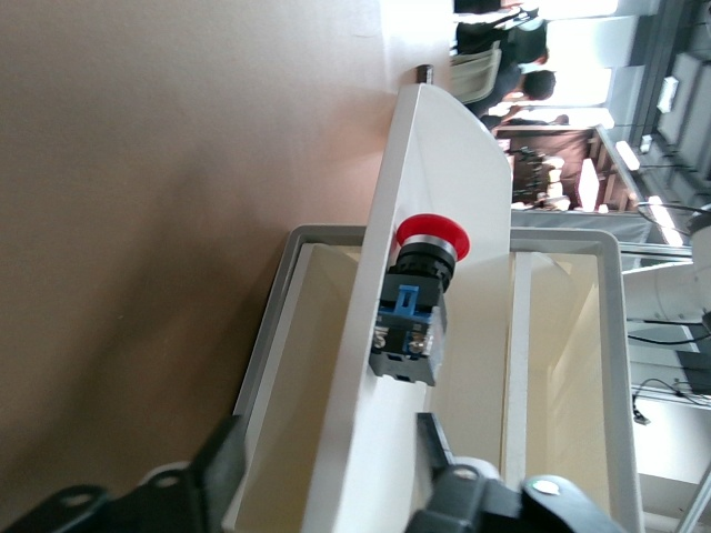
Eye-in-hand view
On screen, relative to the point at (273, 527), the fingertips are higher.
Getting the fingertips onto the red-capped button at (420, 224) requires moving 42 millimetres to the right, 81 millimetres up and 64 millimetres forward.
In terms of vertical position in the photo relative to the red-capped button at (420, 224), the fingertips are further down.
